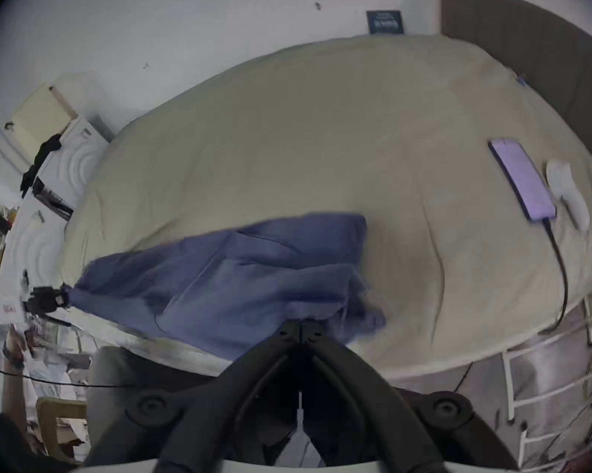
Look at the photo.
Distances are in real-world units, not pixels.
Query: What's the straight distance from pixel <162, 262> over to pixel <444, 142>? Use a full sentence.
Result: As the crow flies, pixel <162, 262> to pixel <444, 142> is 50.0cm.
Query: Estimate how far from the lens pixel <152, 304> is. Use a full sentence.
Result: The z-distance from the camera to pixel <152, 304> is 26.8cm.
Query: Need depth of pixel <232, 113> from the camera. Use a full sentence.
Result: In camera coordinates, pixel <232, 113> has a depth of 48.2cm.
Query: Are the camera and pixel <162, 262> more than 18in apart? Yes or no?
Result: No
